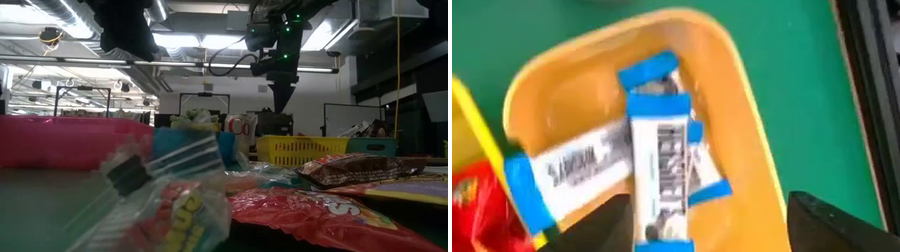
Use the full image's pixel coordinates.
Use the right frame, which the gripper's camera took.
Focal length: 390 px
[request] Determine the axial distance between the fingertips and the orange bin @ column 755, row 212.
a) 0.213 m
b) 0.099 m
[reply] b
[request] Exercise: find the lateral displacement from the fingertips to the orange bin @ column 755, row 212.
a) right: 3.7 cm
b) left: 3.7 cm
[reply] a
